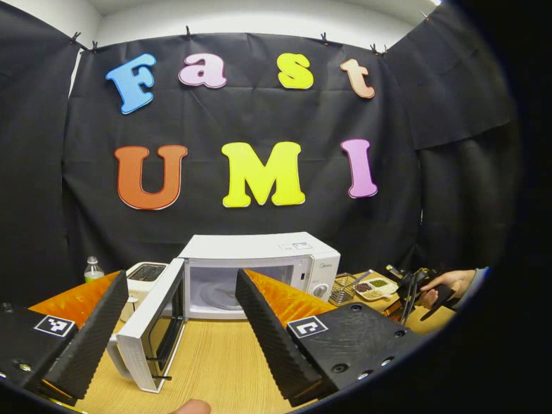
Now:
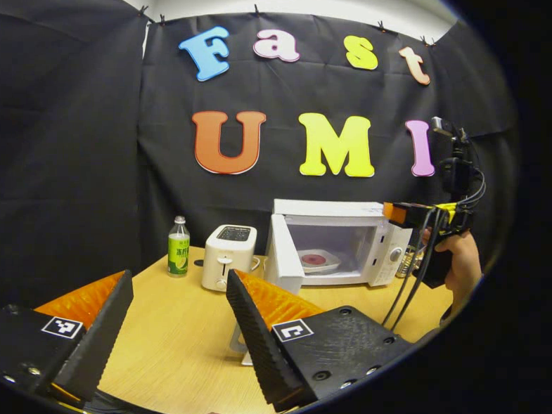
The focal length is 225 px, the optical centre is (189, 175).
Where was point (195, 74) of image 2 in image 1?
[119, 106]
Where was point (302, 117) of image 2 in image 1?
[225, 148]
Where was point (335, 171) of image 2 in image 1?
[261, 201]
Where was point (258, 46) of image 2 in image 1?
[184, 73]
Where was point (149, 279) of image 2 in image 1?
hidden
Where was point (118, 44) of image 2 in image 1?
[46, 77]
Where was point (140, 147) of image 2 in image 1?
[66, 184]
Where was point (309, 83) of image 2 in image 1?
[235, 110]
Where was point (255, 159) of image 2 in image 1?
[177, 194]
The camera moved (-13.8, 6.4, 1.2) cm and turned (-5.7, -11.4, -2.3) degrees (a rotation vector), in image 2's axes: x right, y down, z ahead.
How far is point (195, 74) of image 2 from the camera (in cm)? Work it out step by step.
In image 1: (119, 106)
Lens distortion: too large to triangulate
Depth ≈ 93.1 cm
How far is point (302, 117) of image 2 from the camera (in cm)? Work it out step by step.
In image 1: (225, 148)
Lens distortion: too large to triangulate
Depth ≈ 79.6 cm
